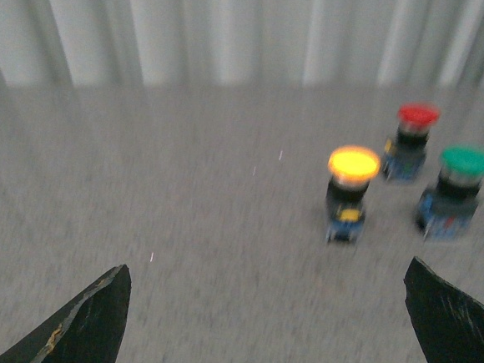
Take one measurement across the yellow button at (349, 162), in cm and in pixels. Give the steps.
Real size ≈ 3.7 cm
Edges: (329, 160), (379, 167)
Size in the image = √((379 − 329)² + (167 − 160)²) = 50 px
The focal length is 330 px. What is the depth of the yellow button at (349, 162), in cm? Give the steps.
Depth = focal length × real size / size in the image = 330 × 3.7 / 50 = 24.4 cm
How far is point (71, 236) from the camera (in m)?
0.308
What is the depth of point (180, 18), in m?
0.614
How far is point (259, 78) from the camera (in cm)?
66.1
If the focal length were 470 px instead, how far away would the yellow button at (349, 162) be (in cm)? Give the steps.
Depth = focal length × real size / size in the image = 470 × 3.7 / 50 = 34.8 cm
